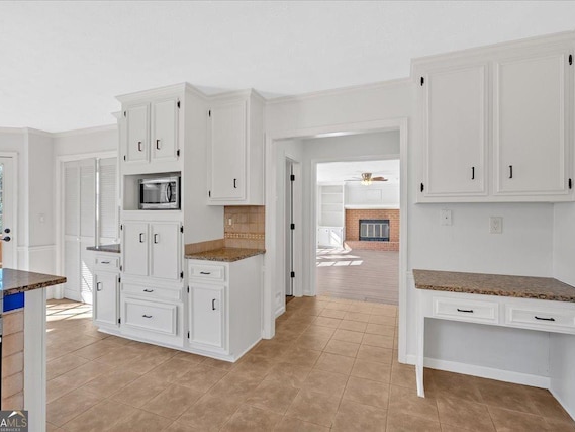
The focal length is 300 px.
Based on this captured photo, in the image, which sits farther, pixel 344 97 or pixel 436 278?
pixel 344 97

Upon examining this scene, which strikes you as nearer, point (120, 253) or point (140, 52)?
point (140, 52)

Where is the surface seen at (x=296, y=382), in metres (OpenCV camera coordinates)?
(0.07, 1.30, 2.35)

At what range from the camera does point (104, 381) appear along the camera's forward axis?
2.35 metres

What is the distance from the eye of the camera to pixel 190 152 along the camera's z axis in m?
2.90

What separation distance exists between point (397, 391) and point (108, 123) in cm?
452

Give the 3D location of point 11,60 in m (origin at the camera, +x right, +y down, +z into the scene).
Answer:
(-2.15, -1.21, 2.35)

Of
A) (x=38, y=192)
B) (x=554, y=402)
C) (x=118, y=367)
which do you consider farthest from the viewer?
(x=38, y=192)

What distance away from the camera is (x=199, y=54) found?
2.27m

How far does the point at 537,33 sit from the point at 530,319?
189 cm

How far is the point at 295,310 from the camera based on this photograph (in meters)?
4.07

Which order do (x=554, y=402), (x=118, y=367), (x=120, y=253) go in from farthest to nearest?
(x=120, y=253)
(x=118, y=367)
(x=554, y=402)

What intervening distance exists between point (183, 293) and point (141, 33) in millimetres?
2102

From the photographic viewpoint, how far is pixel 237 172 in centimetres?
301

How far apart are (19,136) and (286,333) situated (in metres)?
4.62

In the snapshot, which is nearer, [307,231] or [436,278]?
[436,278]

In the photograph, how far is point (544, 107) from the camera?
2.09 m

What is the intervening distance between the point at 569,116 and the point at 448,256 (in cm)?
125

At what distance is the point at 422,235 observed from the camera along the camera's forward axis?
102 inches

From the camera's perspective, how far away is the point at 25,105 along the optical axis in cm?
336

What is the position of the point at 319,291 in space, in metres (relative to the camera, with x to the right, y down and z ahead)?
(0.54, 1.26, 5.00)

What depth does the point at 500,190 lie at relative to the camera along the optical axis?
2.18 m

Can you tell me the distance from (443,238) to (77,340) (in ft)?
12.1
